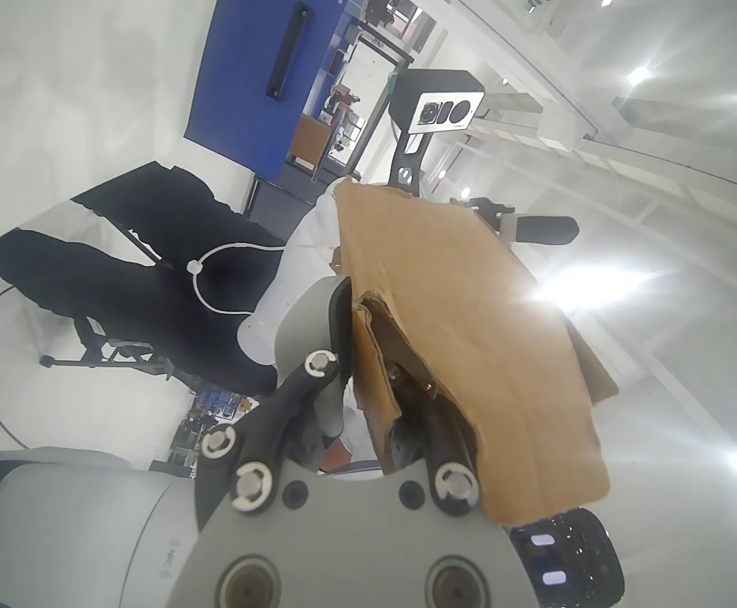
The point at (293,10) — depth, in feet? 1.2 ft
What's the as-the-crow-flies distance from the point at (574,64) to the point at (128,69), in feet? 22.2 ft
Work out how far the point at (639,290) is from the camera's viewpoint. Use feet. 13.5 ft
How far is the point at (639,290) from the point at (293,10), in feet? 19.4 ft
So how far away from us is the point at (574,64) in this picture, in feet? 13.9 ft
